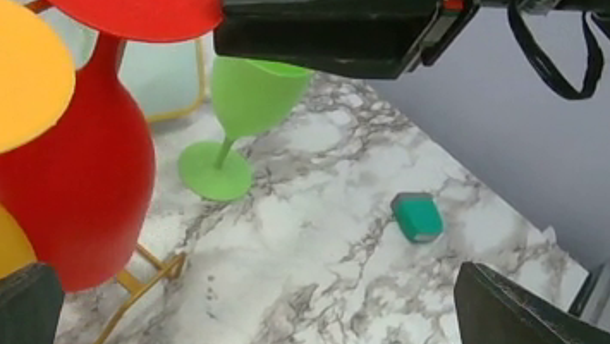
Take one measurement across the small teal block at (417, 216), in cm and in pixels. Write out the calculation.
True size: about 5.7 cm
Endpoints: (407, 192), (428, 241)
Size in pixels = sqrt((428 - 407)^2 + (241 - 192)^2) = 53 px
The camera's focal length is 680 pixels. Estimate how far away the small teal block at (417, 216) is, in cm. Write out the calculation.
Distance = focal length * true size / size in pixels = 680 * 5.7 / 53 = 73.1 cm
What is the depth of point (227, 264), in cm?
60.1
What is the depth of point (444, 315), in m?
0.658
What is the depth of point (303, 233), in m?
0.656
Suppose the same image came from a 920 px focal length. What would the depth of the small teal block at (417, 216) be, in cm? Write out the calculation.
Distance = focal length * true size / size in pixels = 920 * 5.7 / 53 = 98.9 cm
